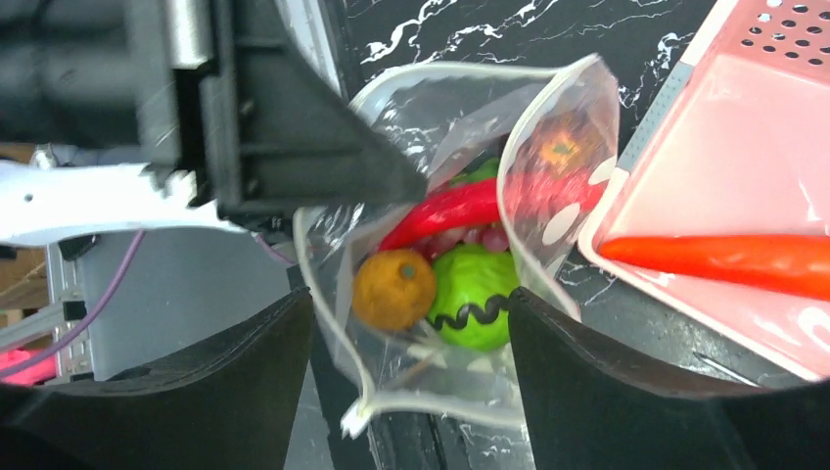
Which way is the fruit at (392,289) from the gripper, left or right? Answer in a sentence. The answer is left.
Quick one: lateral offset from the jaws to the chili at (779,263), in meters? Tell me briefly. 0.25 metres to the right, roughly.
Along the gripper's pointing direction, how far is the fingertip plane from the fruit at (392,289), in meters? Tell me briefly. About 0.06 metres.
